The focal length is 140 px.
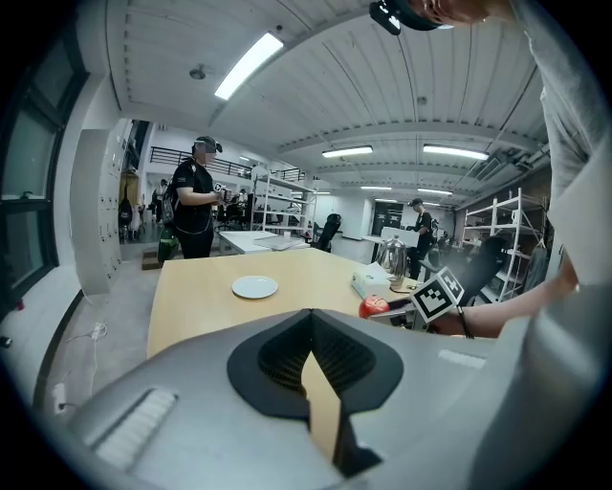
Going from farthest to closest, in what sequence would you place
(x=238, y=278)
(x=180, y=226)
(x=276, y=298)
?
(x=180, y=226)
(x=238, y=278)
(x=276, y=298)

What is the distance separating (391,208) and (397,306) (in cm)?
602.7

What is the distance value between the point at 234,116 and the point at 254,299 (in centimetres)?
332.2

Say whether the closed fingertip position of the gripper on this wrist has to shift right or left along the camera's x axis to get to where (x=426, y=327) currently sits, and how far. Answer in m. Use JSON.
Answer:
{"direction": "right", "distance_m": 0.205}

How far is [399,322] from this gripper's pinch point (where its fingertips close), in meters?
0.258

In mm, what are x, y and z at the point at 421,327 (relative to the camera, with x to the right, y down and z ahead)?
(208, 159, 200)

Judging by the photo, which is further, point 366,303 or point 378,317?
point 366,303

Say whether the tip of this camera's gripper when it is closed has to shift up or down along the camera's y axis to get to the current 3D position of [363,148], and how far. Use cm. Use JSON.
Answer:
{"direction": "up", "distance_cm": 189.5}

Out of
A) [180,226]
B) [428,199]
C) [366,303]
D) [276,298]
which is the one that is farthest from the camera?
[428,199]

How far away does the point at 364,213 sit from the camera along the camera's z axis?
211.72 inches

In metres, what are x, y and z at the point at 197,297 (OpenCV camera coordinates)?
(-0.322, 0.164, 0.346)

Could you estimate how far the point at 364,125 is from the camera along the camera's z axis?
2165 millimetres

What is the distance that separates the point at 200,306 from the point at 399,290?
2.342ft

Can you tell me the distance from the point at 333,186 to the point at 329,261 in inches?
211.93

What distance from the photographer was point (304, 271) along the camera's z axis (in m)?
0.672

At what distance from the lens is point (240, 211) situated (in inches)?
152.49

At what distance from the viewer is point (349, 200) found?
18.266ft

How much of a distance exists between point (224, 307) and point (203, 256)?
105.5 cm

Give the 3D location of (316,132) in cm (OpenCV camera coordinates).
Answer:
(17.1, -221.3, 252.2)

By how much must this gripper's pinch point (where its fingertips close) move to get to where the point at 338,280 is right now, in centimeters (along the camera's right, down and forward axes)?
(12.4, 11.9, 49.7)

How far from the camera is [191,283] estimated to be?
0.400 metres

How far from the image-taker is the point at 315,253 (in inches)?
40.56

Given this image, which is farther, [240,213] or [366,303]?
[240,213]

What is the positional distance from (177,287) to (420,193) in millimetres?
6808

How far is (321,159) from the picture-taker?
13.445ft

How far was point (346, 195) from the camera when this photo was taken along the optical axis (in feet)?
18.384

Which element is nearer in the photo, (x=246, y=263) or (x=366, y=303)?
(x=366, y=303)
